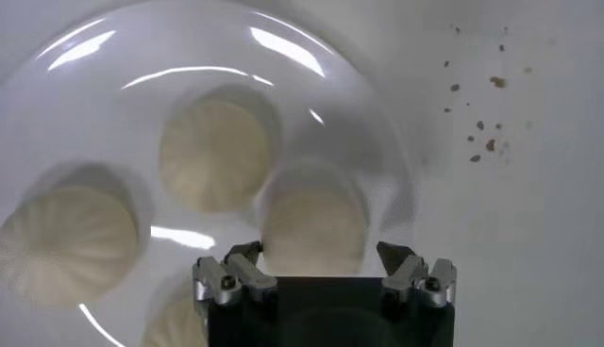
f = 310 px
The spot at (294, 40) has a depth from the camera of twenty-three centimetres.
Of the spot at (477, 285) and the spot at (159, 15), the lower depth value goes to the spot at (159, 15).
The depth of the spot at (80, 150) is twenty-two centimetres.
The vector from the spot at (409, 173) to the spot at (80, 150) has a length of twenty-five centimetres.
